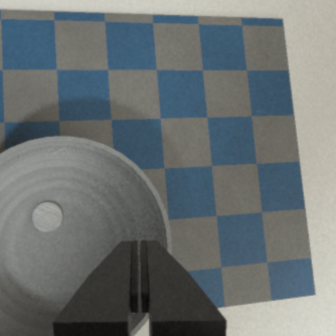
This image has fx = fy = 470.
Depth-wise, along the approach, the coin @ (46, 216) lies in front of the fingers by 17.2cm.
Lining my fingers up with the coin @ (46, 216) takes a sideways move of 6.2cm left.
